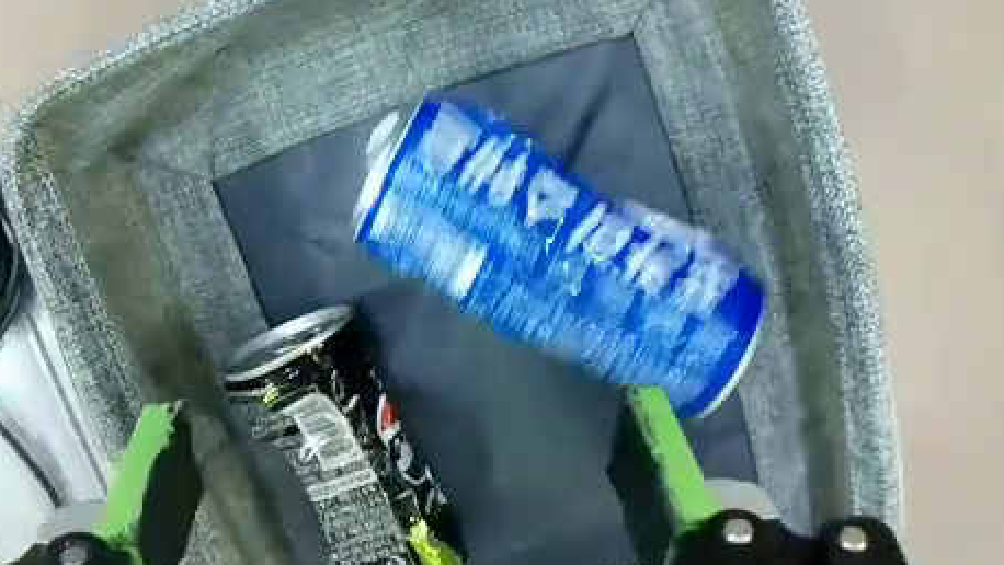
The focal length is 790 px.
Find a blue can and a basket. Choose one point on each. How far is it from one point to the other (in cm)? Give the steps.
Blue can: at (560, 257), depth ≈ 22.1 cm
Basket: at (343, 20), depth ≈ 26.0 cm
Offset across the image ≈ 9.9 cm
Depth offset = 26.0 - 22.1 = 3.9 cm
Distance = sqrt(offset across the image^2 + depth offset^2) = sqrt(9.9^2 + 3.9^2) = 10.6 cm
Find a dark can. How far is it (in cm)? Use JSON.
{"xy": [343, 460], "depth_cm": 25.2}
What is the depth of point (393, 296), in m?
0.282
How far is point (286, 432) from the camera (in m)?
0.250
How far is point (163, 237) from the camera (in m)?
0.284
